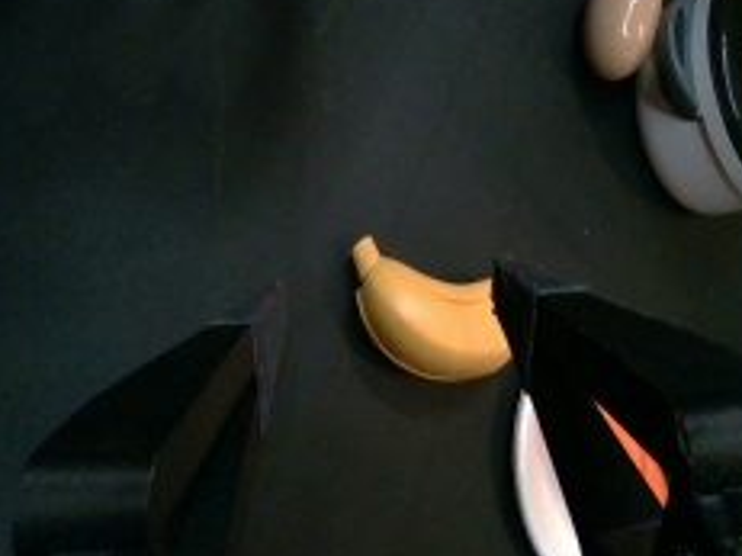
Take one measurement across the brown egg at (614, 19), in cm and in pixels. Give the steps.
Real span ≈ 3.7 cm
Edge pixels: (586, 19), (656, 19)
Span in pixels = 656 - 586 = 70 px
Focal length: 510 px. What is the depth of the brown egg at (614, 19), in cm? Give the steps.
Distance = focal length · real span / span in pixels = 510 · 3.7 / 70 = 27.0 cm
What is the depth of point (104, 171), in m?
0.194
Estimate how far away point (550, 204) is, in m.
0.273
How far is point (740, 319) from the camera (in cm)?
32.0
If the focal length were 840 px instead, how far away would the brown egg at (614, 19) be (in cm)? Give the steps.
Distance = focal length · real span / span in pixels = 840 · 3.7 / 70 = 44.4 cm
